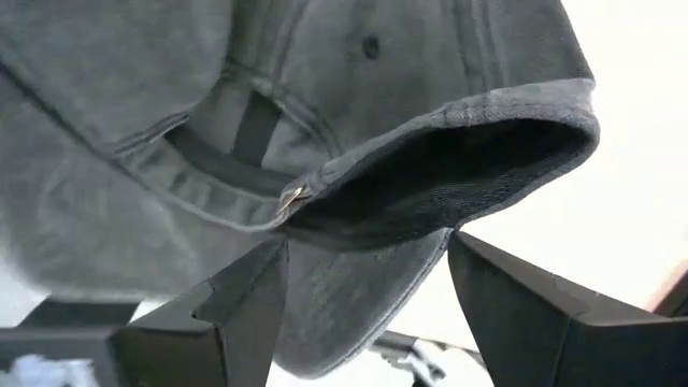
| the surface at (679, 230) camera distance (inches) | 6.7 |
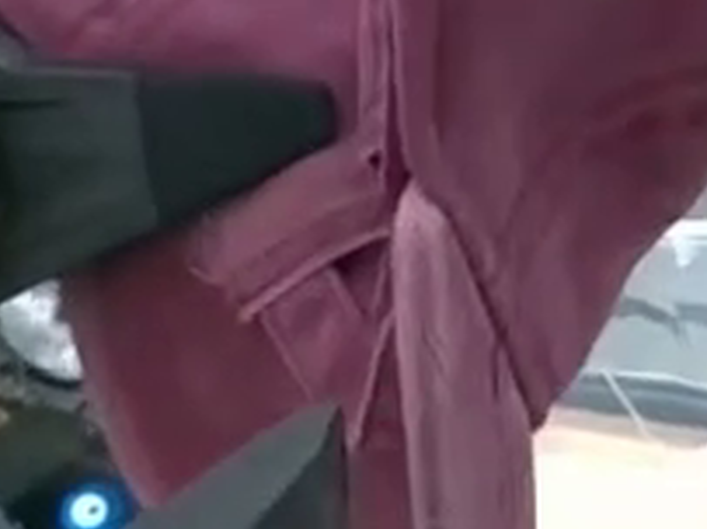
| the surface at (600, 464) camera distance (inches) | 27.6 |
